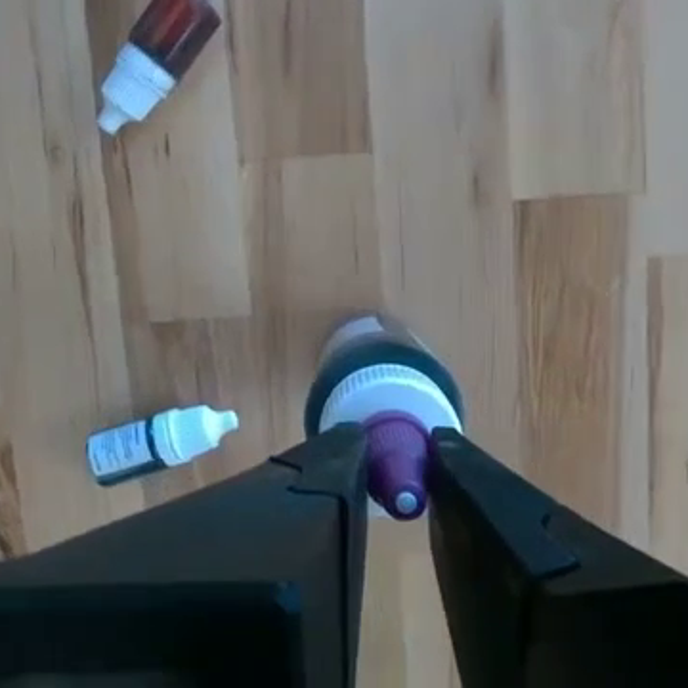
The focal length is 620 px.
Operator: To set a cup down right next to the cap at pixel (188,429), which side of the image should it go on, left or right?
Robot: left
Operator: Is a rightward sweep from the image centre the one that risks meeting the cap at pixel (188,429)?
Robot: no
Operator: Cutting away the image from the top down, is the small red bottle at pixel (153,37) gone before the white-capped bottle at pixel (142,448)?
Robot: yes
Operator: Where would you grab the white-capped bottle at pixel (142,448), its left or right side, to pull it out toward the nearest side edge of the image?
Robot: left
